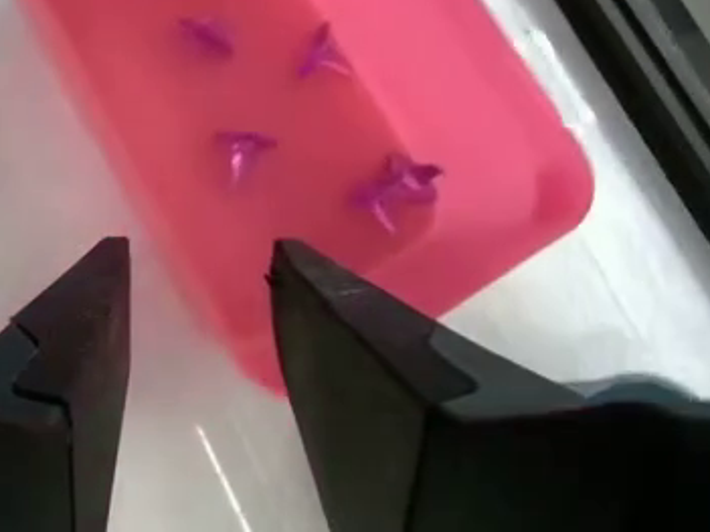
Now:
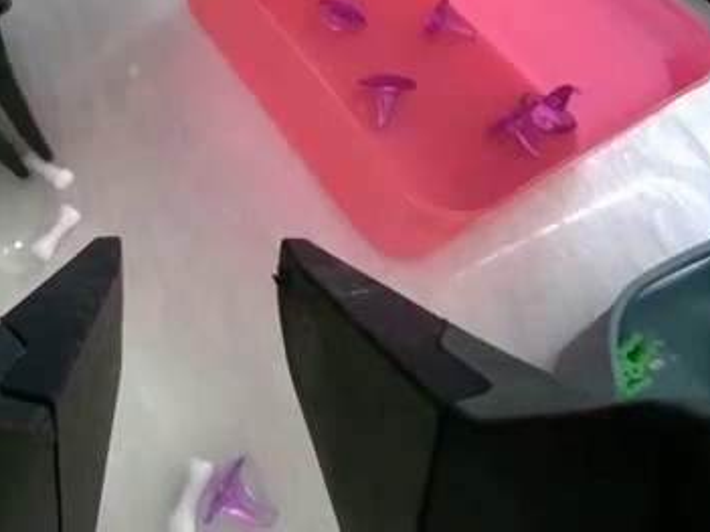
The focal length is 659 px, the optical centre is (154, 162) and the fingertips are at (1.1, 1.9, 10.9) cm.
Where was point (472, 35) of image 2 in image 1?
[348, 75]
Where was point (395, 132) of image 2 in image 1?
[246, 194]
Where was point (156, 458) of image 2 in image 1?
out of view
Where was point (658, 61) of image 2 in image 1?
[531, 173]
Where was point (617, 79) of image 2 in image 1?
[490, 174]
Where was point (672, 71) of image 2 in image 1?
[541, 194]
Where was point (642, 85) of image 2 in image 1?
[510, 190]
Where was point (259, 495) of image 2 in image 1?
out of view
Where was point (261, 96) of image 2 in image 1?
[99, 138]
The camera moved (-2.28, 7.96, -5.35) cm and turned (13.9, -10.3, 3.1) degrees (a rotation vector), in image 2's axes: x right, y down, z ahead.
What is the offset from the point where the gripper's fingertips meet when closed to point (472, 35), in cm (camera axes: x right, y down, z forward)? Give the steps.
In image 1: (348, 75)
Lens distortion: small
Corrected for the turn = (348, 75) rotated by (-13.9, 10.3, -3.1) degrees = (484, 221)
Shift in y = 221 - 35 = 186 px
Pixels from centre = 221 - 162 = 59 px
Depth = (focal length × move down - pixels from centre × move ahead) / shift = (659 × 7.96 - 59 × (-5.35)) / 186 = (5245.64 - (-315.65)) / 186 = 5561.29 / 186 = 29.9 cm
Right of the camera = (x - centre x) × depth / focal length = (472 - 154) × 29.9 / 659 = 14.4 cm
Down from the camera = (y - centre y) × depth / focal length = (35 - 162) × 29.9 / 659 = -5.8 cm
From the fingertips = (right, down, depth) - fingertips = (14.4, -5.8, 29.9) - (1.1, 1.9, 10.9) = (13.3, -7.7, 19.0) cm
Would closing now pinch that exact spot? no
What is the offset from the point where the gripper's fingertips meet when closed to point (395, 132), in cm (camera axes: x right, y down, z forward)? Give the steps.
In image 1: (246, 194)
Lens distortion: small
Corrected for the turn = (246, 194) rotated by (-13.9, 10.3, -3.1) degrees = (385, 356)
Shift in y = 356 - 132 = 224 px
Pixels from centre = 356 - 162 = 194 px
Depth = (focal length × move down - pixels from centre × move ahead) / shift = (659 × 7.96 - 194 × (-5.35)) / 224 = (5245.64 - (-1037.9)) / 224 = 6283.54 / 224 = 28.1 cm
Right of the camera = (x - centre x) × depth / focal length = (395 - 154) × 28.1 / 659 = 10.3 cm
Down from the camera = (y - centre y) × depth / focal length = (132 - 162) × 28.1 / 659 = -1.3 cm
From the fingertips = (right, down, depth) - fingertips = (10.3, -1.3, 28.1) - (1.1, 1.9, 10.9) = (9.2, -3.2, 17.2) cm
Would closing now pinch that exact spot? no
